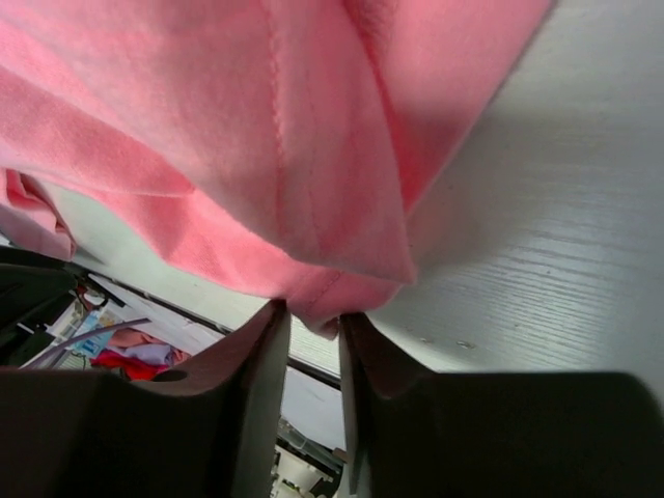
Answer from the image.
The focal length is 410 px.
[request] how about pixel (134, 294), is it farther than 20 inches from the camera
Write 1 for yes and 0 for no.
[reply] 0
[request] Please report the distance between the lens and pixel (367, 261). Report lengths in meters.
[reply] 0.085 meters
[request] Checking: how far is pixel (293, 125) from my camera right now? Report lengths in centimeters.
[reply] 6.1 centimeters
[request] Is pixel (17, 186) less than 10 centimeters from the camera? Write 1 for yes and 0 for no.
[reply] 0
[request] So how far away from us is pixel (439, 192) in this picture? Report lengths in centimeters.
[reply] 8.2 centimeters
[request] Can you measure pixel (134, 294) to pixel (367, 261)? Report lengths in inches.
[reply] 13.9 inches
